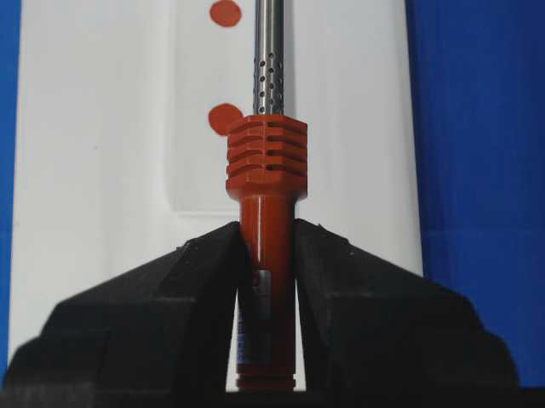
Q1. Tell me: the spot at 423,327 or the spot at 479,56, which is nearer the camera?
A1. The spot at 423,327.

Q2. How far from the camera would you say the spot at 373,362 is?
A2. 7.3 cm.

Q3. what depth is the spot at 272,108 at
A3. 15.9 cm.

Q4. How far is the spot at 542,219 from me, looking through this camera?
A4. 33.8 cm.

